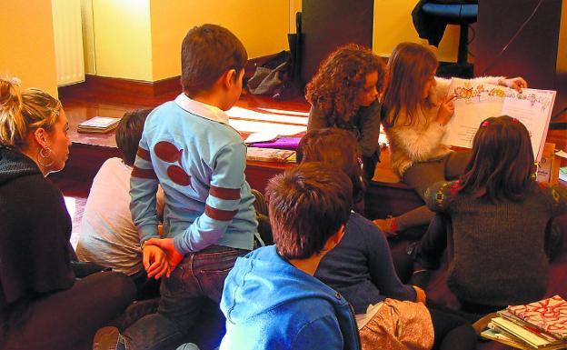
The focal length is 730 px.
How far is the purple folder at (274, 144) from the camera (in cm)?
351.2
